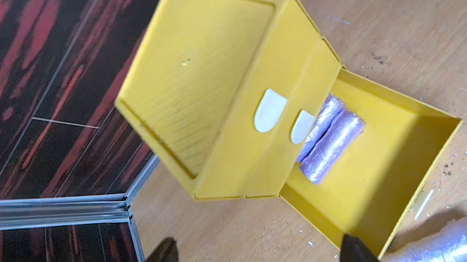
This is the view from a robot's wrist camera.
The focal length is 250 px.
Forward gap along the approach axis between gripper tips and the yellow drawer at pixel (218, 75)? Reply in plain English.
0.158 m.

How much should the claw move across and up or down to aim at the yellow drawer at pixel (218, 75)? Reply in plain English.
The move is 0.034 m left and 0.008 m up.

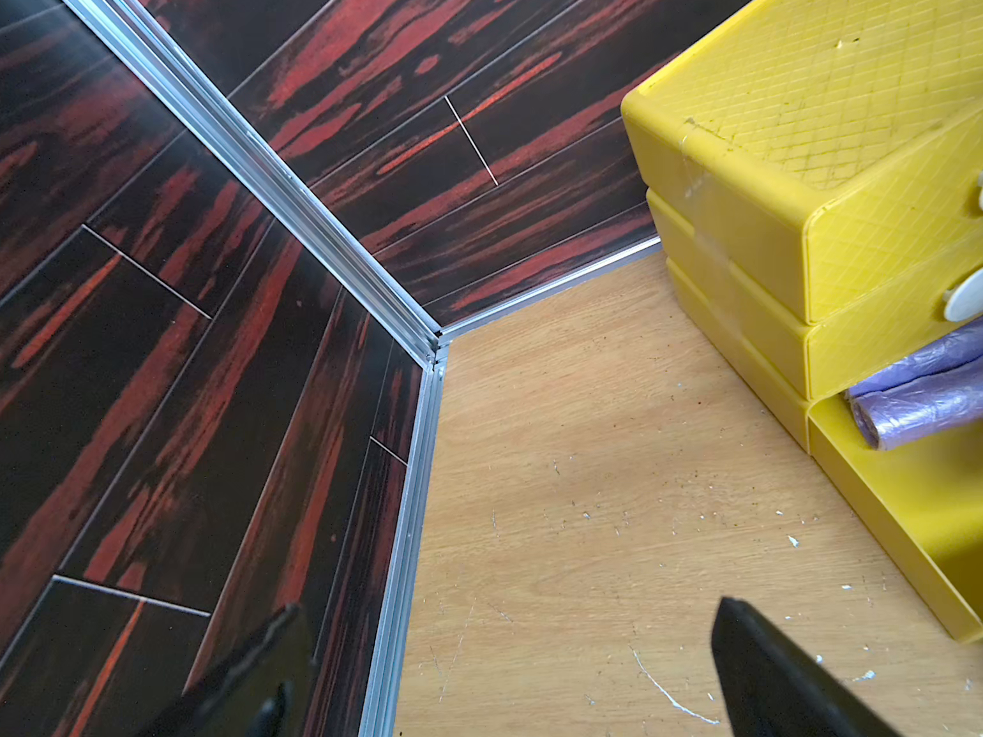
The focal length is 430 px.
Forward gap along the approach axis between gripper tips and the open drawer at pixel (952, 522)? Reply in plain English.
0.145 m.

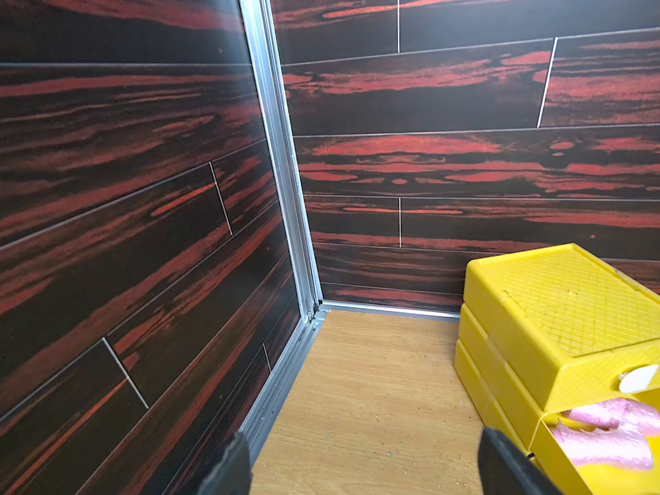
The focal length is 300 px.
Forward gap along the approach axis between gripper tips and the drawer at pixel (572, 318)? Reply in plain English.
0.225 m.

